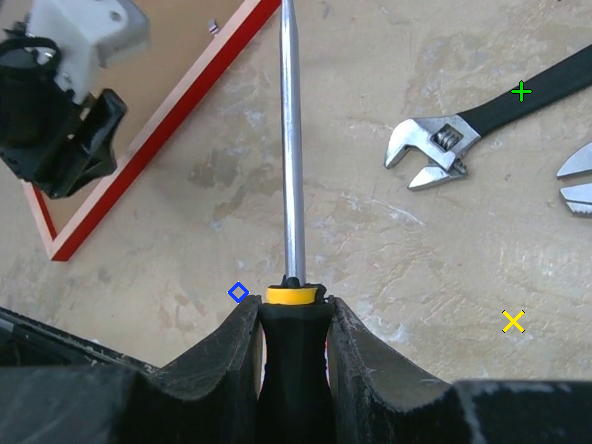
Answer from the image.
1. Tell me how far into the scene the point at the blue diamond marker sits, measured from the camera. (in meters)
Approximately 0.372m.
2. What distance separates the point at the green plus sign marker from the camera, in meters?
Its depth is about 0.274m.
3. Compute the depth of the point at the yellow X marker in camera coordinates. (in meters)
Estimated at 0.262m.
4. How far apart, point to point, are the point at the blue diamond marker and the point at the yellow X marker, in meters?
It's about 0.213m.
